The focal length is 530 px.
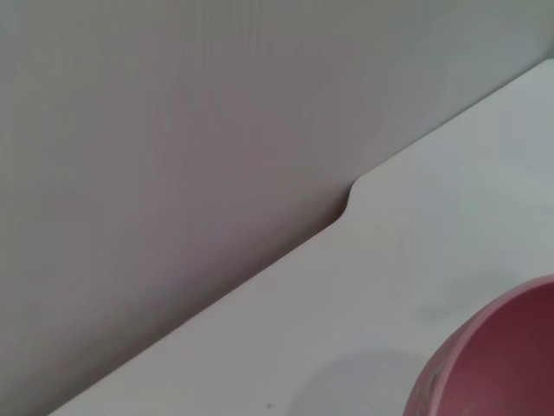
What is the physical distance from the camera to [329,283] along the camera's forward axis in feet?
1.26

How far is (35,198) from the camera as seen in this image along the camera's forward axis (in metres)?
0.25

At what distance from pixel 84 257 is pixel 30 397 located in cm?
10.4

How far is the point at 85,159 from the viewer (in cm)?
25.7

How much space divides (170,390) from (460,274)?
0.727 ft

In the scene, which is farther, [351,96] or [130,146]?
[351,96]

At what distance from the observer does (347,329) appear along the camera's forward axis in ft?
1.16

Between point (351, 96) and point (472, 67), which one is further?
point (472, 67)

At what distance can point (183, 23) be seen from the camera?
9.97 inches

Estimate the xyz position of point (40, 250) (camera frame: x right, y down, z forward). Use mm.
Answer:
(-117, 20, 269)

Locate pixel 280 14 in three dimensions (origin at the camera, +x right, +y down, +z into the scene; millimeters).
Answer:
(5, -109, 294)

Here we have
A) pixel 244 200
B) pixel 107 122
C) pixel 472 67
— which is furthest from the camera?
pixel 472 67

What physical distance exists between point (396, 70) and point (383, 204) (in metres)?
0.11

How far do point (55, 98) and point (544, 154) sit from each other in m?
0.45

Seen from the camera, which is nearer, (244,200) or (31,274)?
(31,274)

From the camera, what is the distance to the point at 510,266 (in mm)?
400

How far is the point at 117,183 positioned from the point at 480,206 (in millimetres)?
308

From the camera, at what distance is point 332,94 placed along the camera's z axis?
0.37 metres

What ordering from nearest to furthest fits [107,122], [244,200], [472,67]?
[107,122], [244,200], [472,67]

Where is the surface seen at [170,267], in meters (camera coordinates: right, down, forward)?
(-0.067, 0.038, 0.351)

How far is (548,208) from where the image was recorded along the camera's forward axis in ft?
1.47

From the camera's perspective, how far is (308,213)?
44.3 cm

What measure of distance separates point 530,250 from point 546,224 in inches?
1.55
